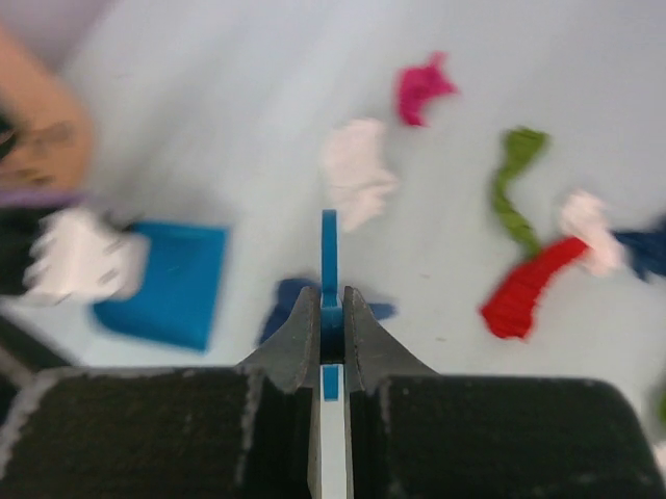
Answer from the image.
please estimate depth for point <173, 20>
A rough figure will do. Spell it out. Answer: Fifty-seven centimetres
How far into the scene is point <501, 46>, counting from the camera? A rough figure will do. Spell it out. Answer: Forty-six centimetres
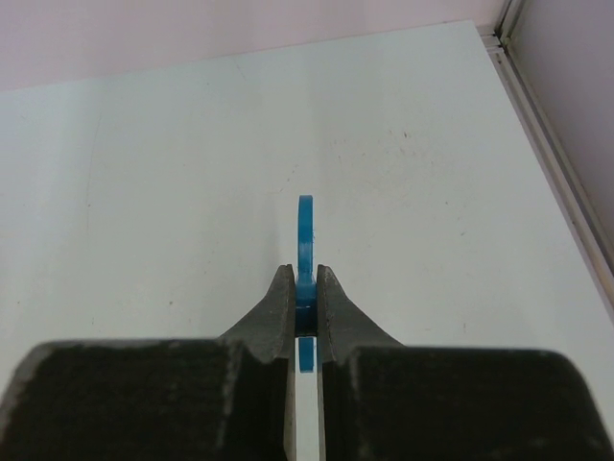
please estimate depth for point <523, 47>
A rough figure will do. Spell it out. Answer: Sixty-four centimetres
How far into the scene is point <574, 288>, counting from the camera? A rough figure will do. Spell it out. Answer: Forty-five centimetres
